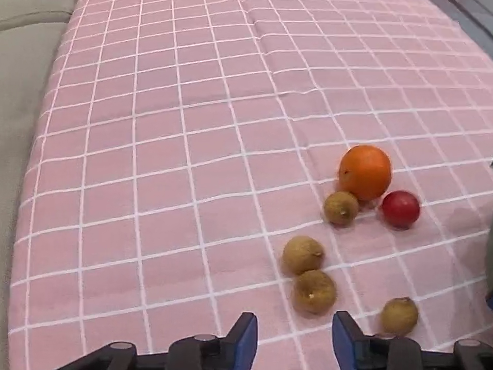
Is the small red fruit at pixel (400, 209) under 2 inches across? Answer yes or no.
Yes.
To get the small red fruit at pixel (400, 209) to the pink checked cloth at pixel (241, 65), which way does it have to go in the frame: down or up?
Up.
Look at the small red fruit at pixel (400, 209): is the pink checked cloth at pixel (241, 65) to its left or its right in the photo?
Left.
